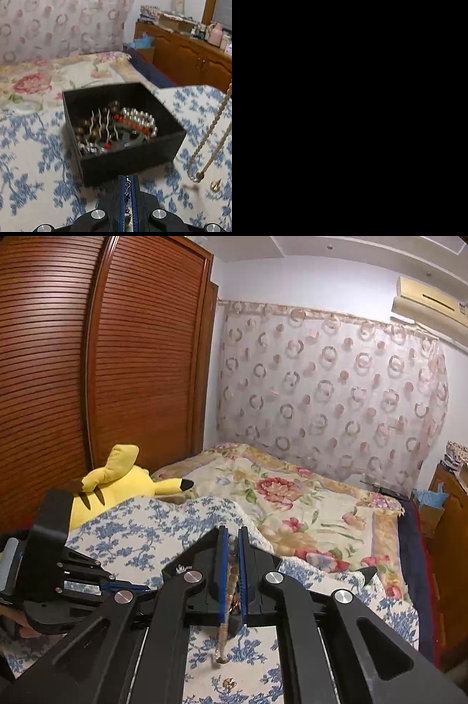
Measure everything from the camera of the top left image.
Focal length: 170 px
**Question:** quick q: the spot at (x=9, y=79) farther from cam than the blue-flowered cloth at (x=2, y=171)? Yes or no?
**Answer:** Yes

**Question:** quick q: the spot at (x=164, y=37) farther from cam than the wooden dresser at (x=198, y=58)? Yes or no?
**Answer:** Yes

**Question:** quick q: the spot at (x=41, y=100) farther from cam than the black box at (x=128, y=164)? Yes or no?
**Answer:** Yes

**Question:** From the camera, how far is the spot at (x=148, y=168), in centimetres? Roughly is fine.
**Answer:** 21 centimetres

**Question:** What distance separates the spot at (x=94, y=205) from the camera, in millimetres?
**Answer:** 170 millimetres

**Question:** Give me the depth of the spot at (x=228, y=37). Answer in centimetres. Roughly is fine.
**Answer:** 126 centimetres

